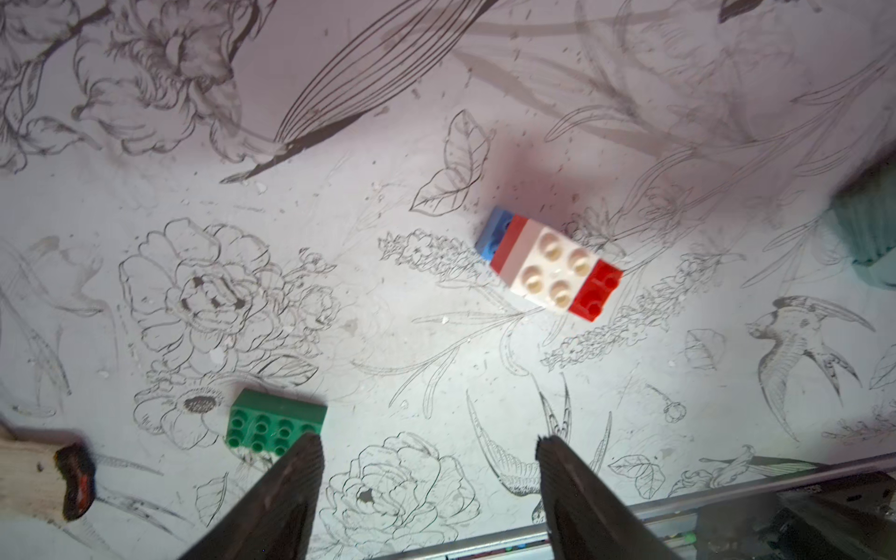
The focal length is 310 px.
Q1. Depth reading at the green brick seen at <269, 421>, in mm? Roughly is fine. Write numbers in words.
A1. Two hundred twenty-four millimetres

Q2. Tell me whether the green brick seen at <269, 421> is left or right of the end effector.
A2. Left

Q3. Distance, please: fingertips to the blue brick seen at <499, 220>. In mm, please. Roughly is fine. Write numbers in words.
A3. One hundred thirty-seven millimetres

